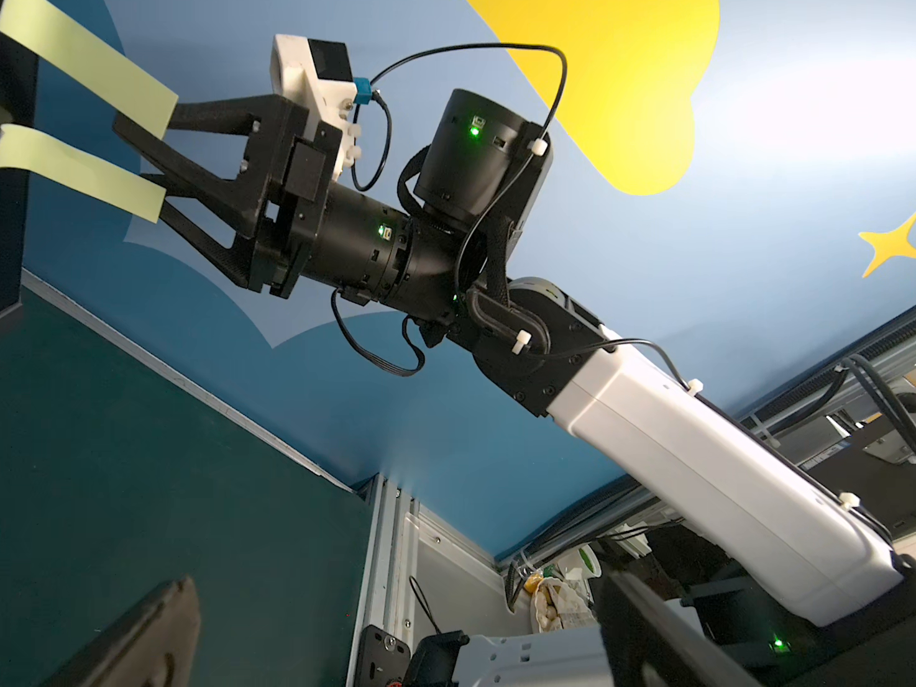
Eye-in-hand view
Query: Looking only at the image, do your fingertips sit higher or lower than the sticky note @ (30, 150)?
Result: Lower
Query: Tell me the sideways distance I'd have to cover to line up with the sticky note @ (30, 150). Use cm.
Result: Left by 16.2 centimetres
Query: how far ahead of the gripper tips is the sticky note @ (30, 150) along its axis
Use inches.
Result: Approx. 5.4 inches
